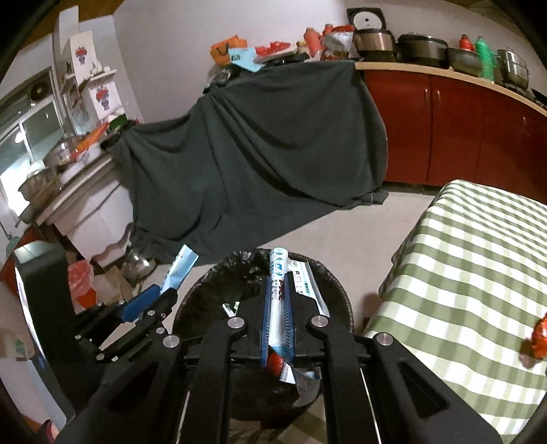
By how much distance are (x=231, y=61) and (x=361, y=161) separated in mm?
1064

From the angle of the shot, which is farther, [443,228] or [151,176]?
[151,176]

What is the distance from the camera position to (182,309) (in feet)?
0.83

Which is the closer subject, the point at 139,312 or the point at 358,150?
the point at 139,312

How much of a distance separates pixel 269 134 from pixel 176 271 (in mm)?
1117

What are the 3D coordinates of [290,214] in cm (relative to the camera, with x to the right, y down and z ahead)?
(7.8, -9.2, 123.6)

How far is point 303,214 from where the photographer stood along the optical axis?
1197 millimetres

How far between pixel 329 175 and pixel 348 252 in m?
0.48

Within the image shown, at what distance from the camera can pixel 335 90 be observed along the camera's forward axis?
864 mm

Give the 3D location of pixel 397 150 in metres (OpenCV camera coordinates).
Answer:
(0.657, -0.433, 0.950)

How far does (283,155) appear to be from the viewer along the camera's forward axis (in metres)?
1.19

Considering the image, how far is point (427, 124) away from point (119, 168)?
1870 millimetres

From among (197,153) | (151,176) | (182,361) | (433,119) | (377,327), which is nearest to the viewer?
(182,361)

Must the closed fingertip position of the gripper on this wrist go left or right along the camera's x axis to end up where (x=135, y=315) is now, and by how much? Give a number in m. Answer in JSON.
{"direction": "left", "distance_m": 0.132}

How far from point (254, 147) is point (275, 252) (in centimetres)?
119.2

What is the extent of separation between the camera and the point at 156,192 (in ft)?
3.73

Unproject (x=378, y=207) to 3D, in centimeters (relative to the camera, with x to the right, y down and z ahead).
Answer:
(57.5, -12.9, 108.5)

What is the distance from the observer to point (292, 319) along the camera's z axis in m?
0.08

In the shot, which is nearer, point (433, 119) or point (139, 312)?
point (139, 312)

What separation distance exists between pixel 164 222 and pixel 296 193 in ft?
2.81

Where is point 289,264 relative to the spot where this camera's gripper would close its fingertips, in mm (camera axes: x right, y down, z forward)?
(7, -14, 6)

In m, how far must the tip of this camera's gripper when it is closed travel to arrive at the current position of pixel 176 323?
0.19

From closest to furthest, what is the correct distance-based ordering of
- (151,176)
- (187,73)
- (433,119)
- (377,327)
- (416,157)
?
(377,327)
(433,119)
(416,157)
(151,176)
(187,73)

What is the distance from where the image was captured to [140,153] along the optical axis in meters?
1.04

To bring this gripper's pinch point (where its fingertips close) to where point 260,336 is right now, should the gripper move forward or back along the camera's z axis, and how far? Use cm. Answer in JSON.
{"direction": "back", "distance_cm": 5.7}

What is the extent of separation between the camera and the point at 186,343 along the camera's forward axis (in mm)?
68

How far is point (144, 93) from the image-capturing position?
5.861 feet
